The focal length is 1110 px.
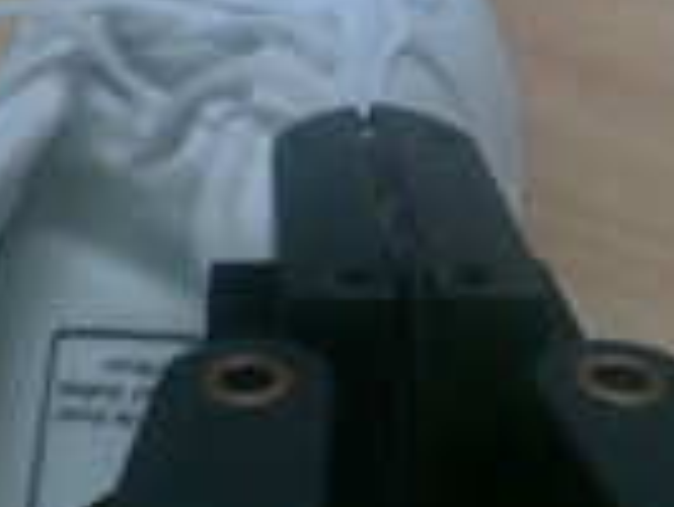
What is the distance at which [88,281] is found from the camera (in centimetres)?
16.2

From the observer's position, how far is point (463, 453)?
0.269ft

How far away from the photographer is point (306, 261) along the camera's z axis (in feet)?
0.280

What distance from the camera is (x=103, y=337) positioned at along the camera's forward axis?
159mm

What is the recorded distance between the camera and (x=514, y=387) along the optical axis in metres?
0.078

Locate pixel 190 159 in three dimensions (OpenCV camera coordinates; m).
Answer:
(-0.021, -0.014, 0.157)

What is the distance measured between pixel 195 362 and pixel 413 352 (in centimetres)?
1.6

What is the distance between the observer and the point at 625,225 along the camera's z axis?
24.5cm

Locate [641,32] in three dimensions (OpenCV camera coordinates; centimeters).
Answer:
(7.5, -5.5, 27.4)

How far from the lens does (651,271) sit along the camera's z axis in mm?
238

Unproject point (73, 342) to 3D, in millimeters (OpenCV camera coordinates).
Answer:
(-38, 13, 160)

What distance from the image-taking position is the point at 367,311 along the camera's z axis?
0.081 metres

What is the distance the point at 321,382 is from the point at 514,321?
0.63 inches

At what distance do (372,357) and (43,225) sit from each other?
9.6 cm

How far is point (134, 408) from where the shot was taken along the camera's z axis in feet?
0.498
